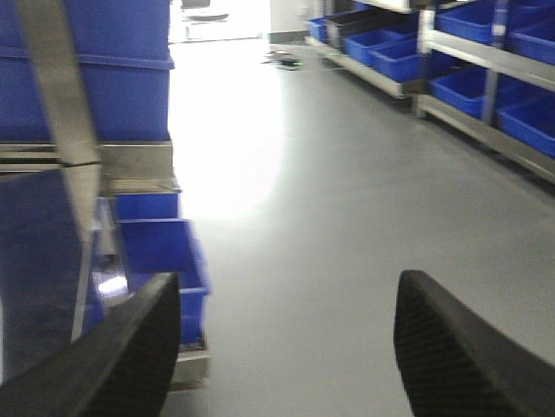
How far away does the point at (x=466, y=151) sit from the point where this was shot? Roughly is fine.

278 centimeters

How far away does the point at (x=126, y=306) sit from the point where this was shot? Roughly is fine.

9 centimeters

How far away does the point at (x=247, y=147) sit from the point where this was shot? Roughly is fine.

299 centimeters

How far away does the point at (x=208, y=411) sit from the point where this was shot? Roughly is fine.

130 centimeters

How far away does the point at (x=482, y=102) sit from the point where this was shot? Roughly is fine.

267 centimeters

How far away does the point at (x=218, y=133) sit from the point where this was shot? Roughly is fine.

320 centimeters

